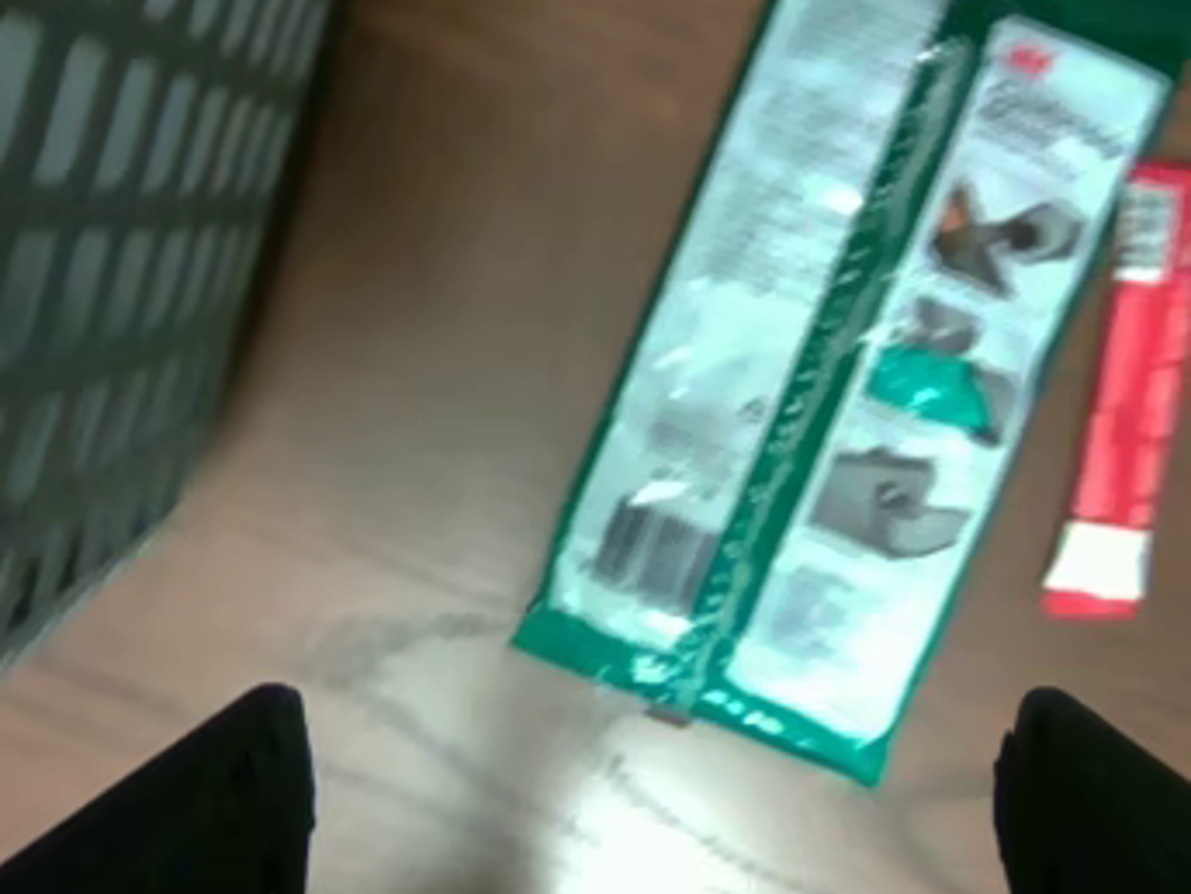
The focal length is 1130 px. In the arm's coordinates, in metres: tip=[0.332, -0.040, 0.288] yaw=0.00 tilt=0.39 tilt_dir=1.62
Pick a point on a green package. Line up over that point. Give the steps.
Green package: at (877, 320)
Where the gripper would land: (660, 397)
Error right in the image ≈ 0.072 m
Error up in the image ≈ 0.027 m
Image right, in the arm's axes = (cos(yaw), sin(yaw)) = (cos(0.00), sin(0.00)) = (1.000, 0.000)
Image up, in the arm's axes = (-sin(yaw), cos(yaw)) = (0.000, 1.000)
Move = error right × image right + error up × image up = 0.072 × (1.000, 0.000) + 0.027 × (0.000, 1.000) = (0.072, 0.027) m
Target = tip + move = (0.332, -0.040) + (0.072, 0.027) = (0.404, -0.013) m
Distance to move = √(0.072² + 0.027²) = 0.077 m
Already lined up (within 0.02 m)? 0.077 ≥ 0.02, so no
